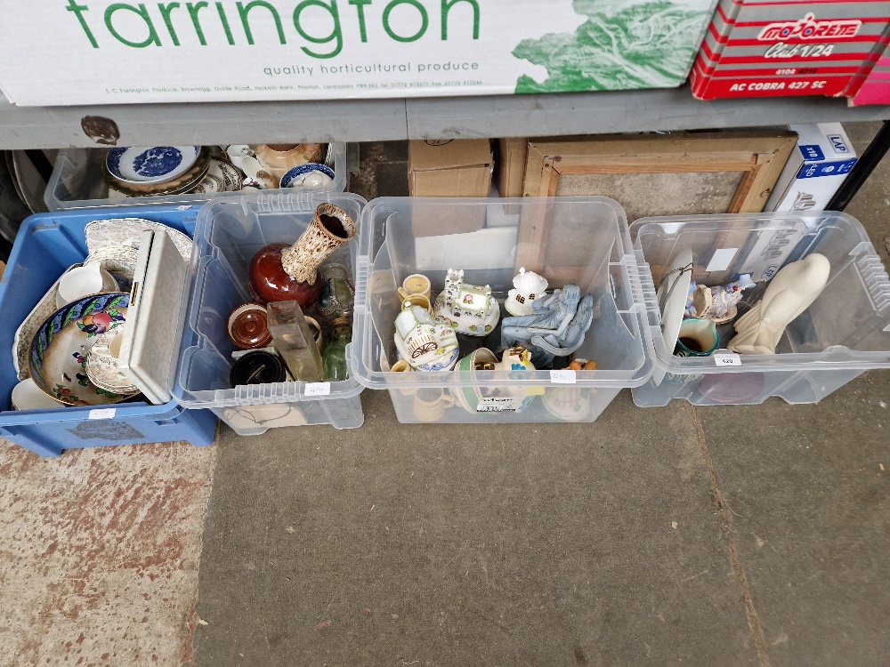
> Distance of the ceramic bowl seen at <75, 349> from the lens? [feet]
4.2
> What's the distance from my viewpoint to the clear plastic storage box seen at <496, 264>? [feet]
4.6
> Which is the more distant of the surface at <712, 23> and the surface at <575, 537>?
surface at <575, 537>
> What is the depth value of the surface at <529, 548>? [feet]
4.0
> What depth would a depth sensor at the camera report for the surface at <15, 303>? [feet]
4.2
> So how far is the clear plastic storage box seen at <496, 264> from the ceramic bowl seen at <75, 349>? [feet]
2.4
